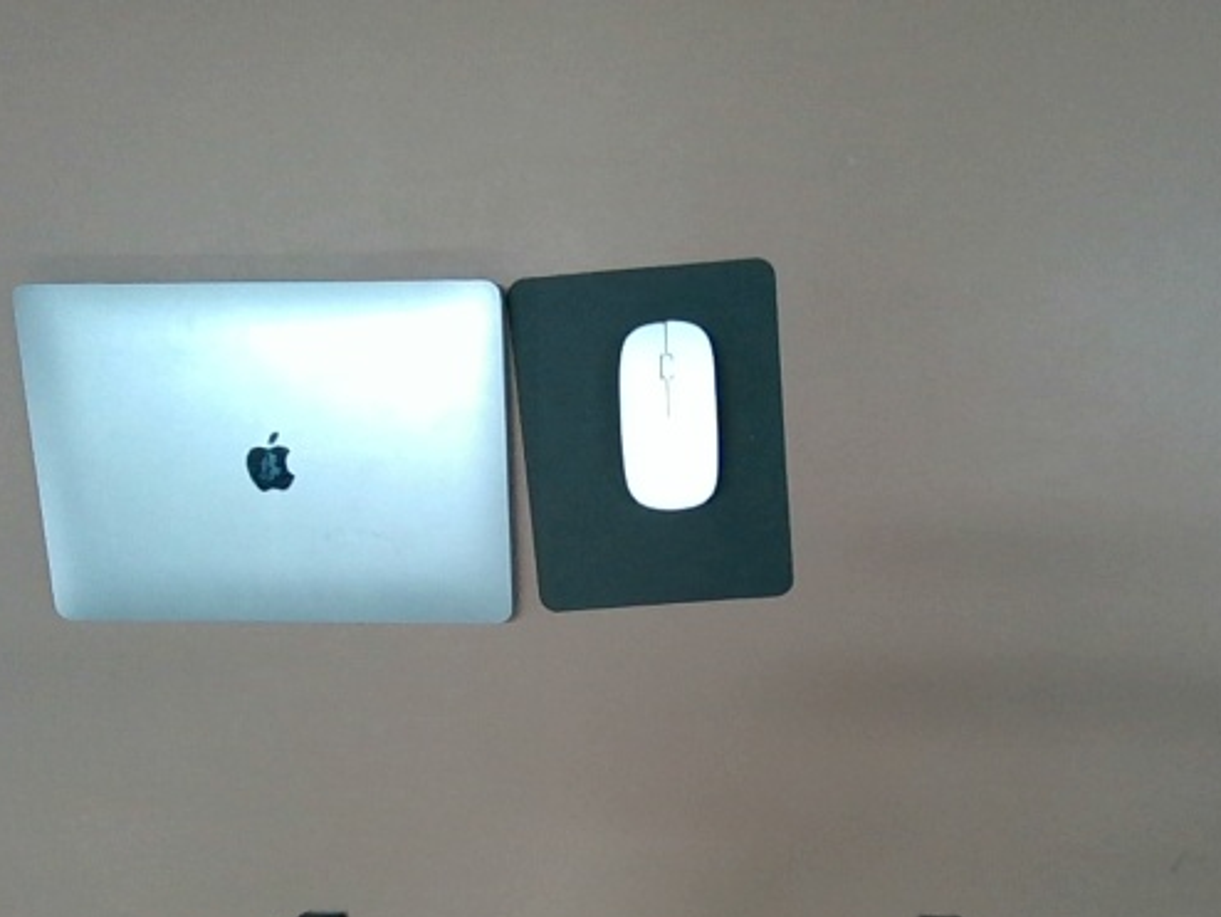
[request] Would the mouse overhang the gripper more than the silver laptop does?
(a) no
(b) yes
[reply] a
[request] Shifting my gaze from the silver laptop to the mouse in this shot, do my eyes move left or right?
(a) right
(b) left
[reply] a
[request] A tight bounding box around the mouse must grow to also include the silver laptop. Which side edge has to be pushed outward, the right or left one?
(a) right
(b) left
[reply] b
